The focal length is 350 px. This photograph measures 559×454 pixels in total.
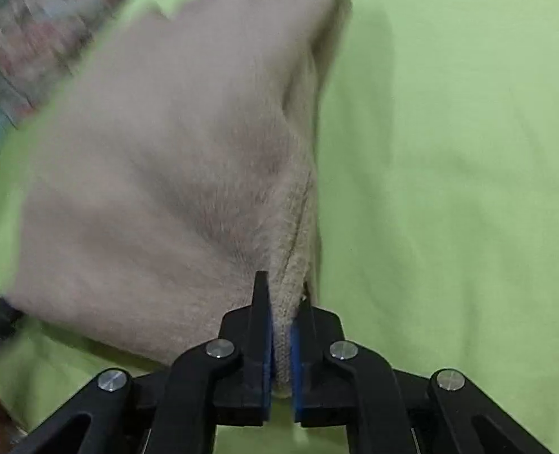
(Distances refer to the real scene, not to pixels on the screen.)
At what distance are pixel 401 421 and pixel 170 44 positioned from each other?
0.793 ft

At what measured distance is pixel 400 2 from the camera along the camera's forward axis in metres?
0.209

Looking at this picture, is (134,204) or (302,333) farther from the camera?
(134,204)

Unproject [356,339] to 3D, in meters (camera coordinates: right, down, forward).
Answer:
(0.032, 0.047, 0.139)

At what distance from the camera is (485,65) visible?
16.2 cm

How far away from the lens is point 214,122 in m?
0.149

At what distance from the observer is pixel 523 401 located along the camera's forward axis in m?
0.096

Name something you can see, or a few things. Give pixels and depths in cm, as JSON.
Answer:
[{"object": "green sheet", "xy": [534, 160], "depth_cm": 13.1}]

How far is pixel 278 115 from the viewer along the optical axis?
0.456ft

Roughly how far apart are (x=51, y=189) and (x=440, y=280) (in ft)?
0.724

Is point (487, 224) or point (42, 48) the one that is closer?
point (487, 224)

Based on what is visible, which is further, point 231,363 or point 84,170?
point 84,170

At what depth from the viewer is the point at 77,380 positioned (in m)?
0.181

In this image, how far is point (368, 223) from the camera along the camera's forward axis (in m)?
0.159

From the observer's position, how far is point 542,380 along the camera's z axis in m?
0.096

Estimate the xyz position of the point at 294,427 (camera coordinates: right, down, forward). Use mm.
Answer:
(6, 85, 131)

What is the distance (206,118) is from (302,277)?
3.40 inches

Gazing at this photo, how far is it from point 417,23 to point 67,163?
249 mm
